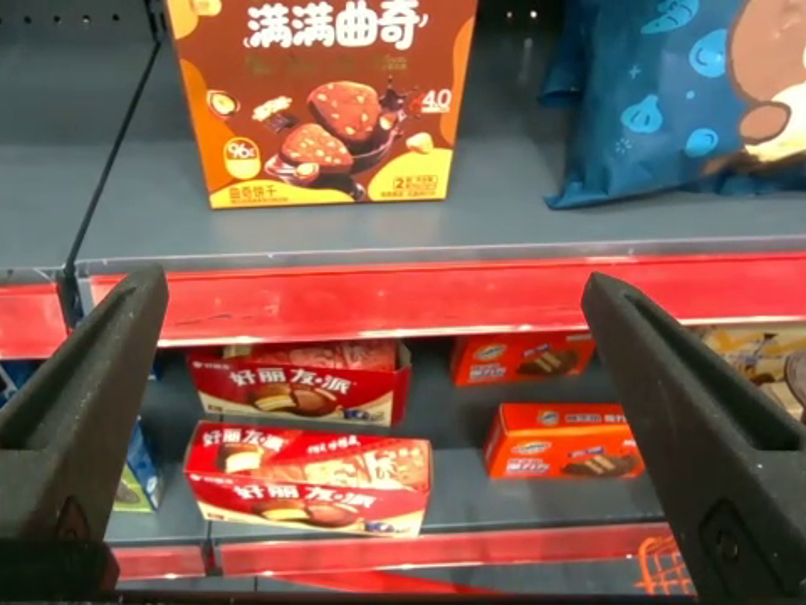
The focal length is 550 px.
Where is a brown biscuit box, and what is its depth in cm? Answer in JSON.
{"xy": [326, 81], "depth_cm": 25.8}
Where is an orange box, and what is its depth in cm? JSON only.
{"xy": [553, 439], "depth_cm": 59.0}
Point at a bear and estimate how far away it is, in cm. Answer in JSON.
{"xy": [803, 52], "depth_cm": 25.7}
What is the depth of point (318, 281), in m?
0.29
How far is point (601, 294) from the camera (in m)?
0.11
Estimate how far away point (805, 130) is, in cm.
27.5
